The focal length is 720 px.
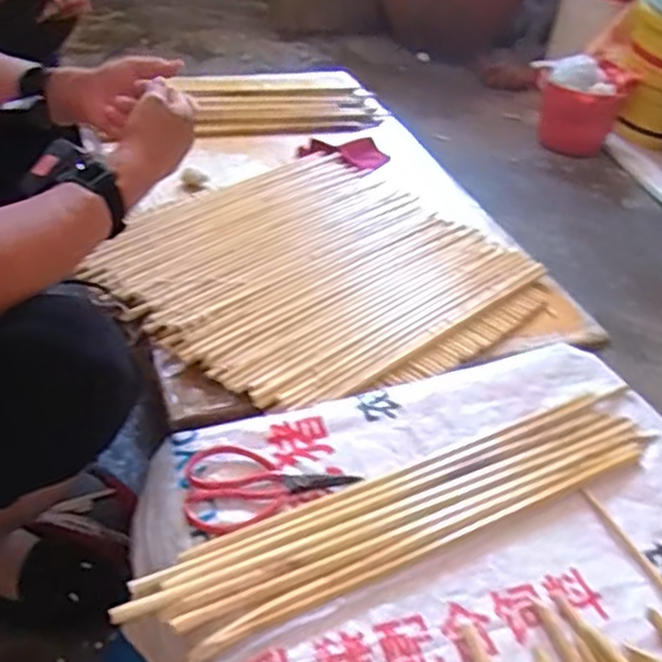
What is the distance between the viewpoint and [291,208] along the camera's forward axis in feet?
3.317

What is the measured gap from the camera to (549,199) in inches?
62.82

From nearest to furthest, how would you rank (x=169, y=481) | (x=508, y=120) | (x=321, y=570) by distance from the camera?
(x=321, y=570)
(x=169, y=481)
(x=508, y=120)

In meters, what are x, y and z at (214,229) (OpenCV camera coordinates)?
(-0.154, -0.135, 0.949)

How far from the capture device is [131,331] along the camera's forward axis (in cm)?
78.5

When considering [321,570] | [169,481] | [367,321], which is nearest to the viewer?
[321,570]

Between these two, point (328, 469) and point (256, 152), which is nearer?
point (328, 469)

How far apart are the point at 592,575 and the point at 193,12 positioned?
7.504 ft

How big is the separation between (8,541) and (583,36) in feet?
5.715

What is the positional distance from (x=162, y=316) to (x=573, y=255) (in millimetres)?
906

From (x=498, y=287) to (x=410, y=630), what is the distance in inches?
19.70

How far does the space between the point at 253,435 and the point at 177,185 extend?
54.3 centimetres

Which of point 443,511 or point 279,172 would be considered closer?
point 443,511

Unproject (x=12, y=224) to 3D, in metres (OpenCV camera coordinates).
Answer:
(-0.252, -0.084, 0.571)

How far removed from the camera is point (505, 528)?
0.581m

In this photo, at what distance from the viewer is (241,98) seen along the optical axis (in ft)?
4.181

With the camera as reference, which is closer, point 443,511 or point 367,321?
point 443,511

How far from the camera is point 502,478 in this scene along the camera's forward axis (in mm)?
613

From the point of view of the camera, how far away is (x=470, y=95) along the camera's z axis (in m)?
1.987

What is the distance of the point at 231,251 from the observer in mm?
912

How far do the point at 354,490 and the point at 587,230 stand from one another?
1.088m

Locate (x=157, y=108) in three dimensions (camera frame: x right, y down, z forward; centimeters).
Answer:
(-16.7, -21.3, 68.8)

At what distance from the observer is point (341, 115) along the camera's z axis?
4.192 feet
